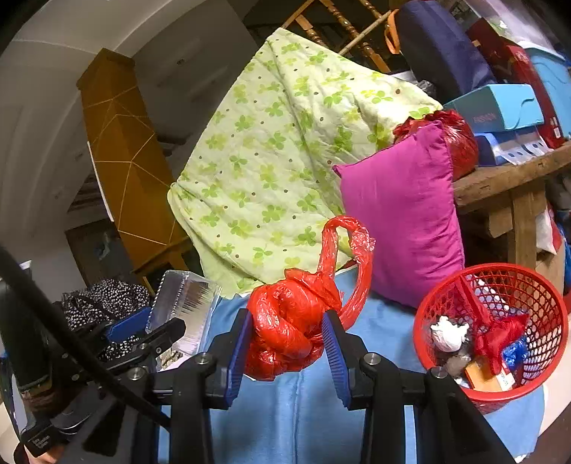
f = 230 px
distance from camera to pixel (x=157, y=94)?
approx. 2466 millimeters
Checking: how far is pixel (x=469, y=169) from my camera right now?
approx. 376 millimeters
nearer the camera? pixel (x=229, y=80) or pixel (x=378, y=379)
pixel (x=378, y=379)
